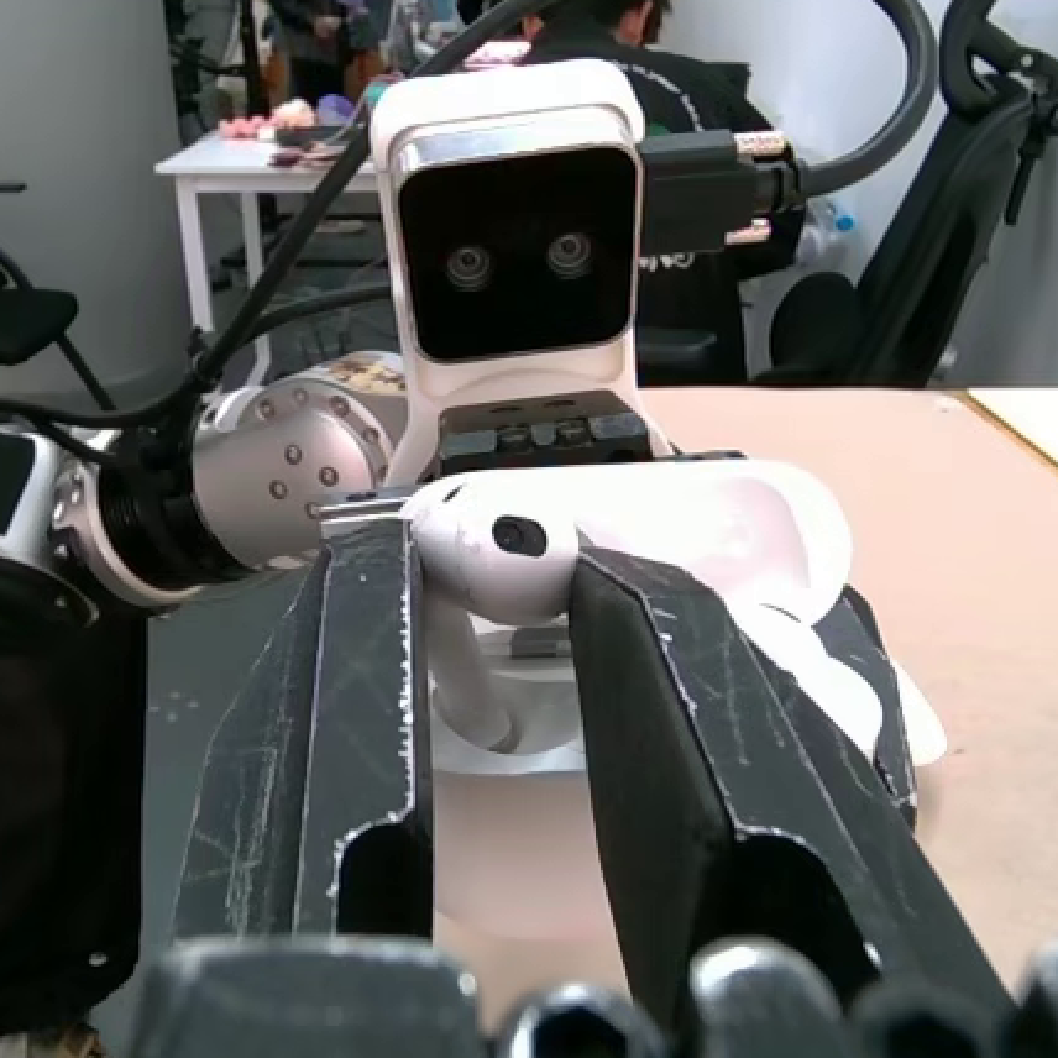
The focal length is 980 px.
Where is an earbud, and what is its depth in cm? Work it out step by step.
Location: (500, 554)
Edges: (476, 613), (502, 500)
Apparent size = sqrt((502 - 476)^2 + (613 - 500)^2) = 116 px
Physical size: about 1.2 cm
Distance = focal length * physical size / apparent size = 980 * 1.2 / 116 = 10.1 cm
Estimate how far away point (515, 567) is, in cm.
9.5
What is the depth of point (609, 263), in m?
0.168
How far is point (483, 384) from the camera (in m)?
0.184
